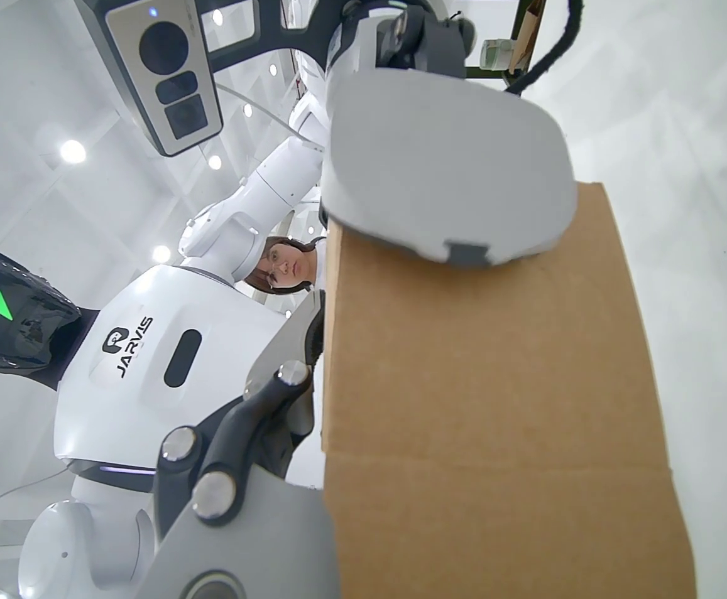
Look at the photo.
Tell me the distance from the camera to the spot at (638, 34). Give it in centimetres. A rough figure will do.
=> 22 centimetres.
How far is the spot at (619, 36) from me, looking through this camera (centimetres)? A rough figure will do.
=> 24 centimetres.
Which has the larger depth value, the spot at (397, 466) or the spot at (265, 407)?
=> The spot at (265, 407).
distance from camera to the spot at (60, 69) (centimetres)? A rough figure will do.
=> 280 centimetres.
Could you work out the distance between the spot at (397, 466) and the spot at (60, 69) (centimetres)? A rough figure will do.
=> 519 centimetres.
